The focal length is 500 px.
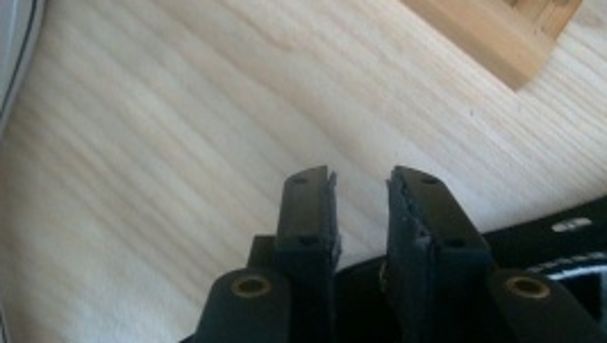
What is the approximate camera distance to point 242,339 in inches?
2.43

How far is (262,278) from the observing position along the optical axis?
0.07 m

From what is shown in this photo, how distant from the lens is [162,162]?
6.13 inches

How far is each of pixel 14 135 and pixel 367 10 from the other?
12.5 centimetres

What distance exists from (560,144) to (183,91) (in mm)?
136

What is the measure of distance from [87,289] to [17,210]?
3.2cm

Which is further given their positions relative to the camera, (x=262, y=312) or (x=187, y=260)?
(x=187, y=260)

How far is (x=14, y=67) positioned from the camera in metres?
0.14

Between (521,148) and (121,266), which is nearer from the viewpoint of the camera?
(121,266)

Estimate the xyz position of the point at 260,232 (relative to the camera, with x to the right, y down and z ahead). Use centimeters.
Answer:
(-1.3, 1.9, 15.4)

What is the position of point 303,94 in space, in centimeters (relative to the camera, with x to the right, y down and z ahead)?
(0.0, -2.6, 17.0)

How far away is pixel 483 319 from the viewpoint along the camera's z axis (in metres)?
0.07

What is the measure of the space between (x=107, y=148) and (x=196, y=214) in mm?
34

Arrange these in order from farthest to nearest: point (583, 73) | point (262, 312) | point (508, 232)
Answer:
point (583, 73) → point (508, 232) → point (262, 312)

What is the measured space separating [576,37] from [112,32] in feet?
0.57

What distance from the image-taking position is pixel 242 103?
0.542ft

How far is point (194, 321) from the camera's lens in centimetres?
14.5

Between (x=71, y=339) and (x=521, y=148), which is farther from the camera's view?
(x=521, y=148)

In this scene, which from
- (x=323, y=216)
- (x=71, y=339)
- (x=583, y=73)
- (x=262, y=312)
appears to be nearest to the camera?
(x=262, y=312)

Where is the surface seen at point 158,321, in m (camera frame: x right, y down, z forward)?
(-0.042, 0.044, 0.143)

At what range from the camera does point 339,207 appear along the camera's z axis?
0.16 meters

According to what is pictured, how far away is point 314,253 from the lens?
78mm
